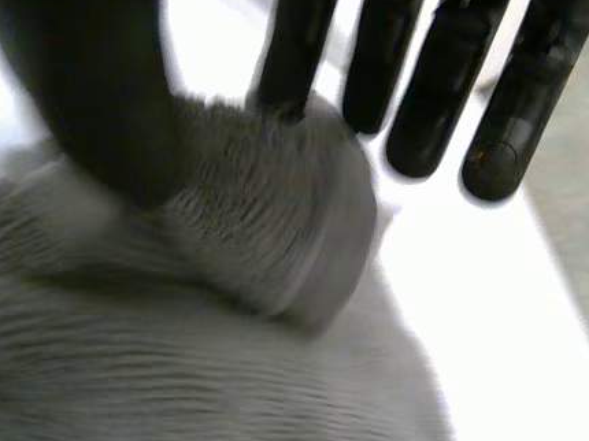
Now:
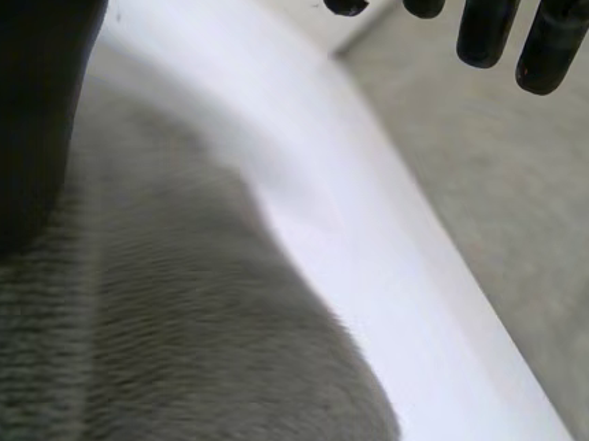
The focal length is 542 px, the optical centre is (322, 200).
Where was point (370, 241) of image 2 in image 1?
[501, 325]
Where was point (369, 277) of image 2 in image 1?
[496, 373]
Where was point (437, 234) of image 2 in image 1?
[570, 317]
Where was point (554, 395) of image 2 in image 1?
out of view
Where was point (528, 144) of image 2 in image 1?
out of view
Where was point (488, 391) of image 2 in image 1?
out of view
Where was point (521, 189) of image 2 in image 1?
out of view
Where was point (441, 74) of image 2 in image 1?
out of view
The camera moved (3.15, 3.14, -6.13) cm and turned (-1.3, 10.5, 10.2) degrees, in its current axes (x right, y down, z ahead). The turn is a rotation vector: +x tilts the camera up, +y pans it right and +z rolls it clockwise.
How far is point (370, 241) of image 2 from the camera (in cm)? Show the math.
Same point in image 1: (501, 325)
Lens distortion: small
With the camera's turn undone = (501, 325) rotated by (1.3, -10.5, -10.2) degrees = (413, 283)
Disparity in x = 413 - 370 = 43 px
Pixels from centre = 413 - 322 = 91 px
Depth = (focal length * move right - pixels from centre * move ahead) / disparity = (542 * 3.15 - 91 * (-6.13)) / 43 = (1707.3 - (-557.83)) / 43 = 2265.13 / 43 = 52.7 cm
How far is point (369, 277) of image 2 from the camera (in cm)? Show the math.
Same point in image 1: (496, 373)
Lens distortion: small
With the camera's turn undone = (496, 373) rotated by (1.3, -10.5, -10.2) degrees = (416, 329)
Disparity in y = 329 - 277 = 52 px
Pixels from centre = 329 - 200 = 129 px
Depth = (focal length * move down - pixels from centre * move ahead) / disparity = (542 * 3.14 - 129 * (-6.13)) / 52 = (1701.88 - (-790.77)) / 52 = 2492.65 / 52 = 47.9 cm
